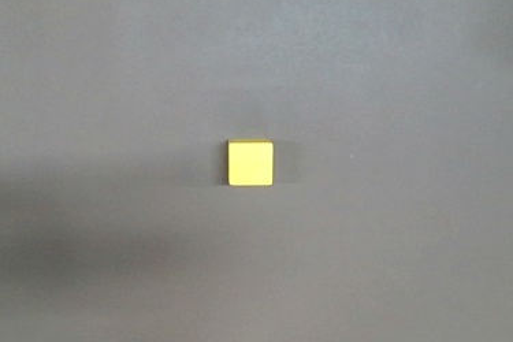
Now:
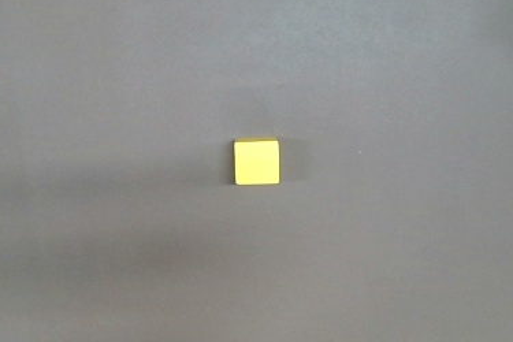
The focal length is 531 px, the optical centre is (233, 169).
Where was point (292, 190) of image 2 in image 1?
[284, 192]
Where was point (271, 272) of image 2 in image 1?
[261, 274]
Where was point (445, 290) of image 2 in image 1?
[430, 294]
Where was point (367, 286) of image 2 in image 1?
[355, 289]
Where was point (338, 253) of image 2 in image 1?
[327, 256]
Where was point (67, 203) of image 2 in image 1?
[57, 199]
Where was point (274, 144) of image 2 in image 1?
[268, 146]
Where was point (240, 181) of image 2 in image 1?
[233, 182]
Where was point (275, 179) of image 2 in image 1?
[268, 181]
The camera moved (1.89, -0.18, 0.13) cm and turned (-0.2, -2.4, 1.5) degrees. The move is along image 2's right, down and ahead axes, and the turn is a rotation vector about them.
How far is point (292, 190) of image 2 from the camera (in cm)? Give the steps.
Match in image 1: (284, 192)
Lens distortion: small
With the camera's turn undone = (284, 192) rotated by (0.2, 2.4, -1.5) degrees = (307, 189)
Shift in x = 307 - 292 = 15 px
Pixels from centre = 307 - 233 = 74 px
Depth = (focal length * move right - pixels from centre * move ahead) / shift = (531 * 1.89 - 74 * 0.13) / 15 = (1003.59 - 9.62) / 15 = 993.97 / 15 = 66.3 cm
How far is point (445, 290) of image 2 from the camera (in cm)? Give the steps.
Match in image 1: (430, 294)
Lens distortion: small
With the camera's turn undone = (430, 294) rotated by (0.2, 2.4, -1.5) degrees = (459, 289)
Shift in x = 459 - 445 = 14 px
Pixels from centre = 459 - 233 = 226 px
Depth = (focal length * move right - pixels from centre * move ahead) / shift = (531 * 1.89 - 226 * 0.13) / 14 = (1003.59 - 29.38) / 14 = 974.21 / 14 = 69.6 cm
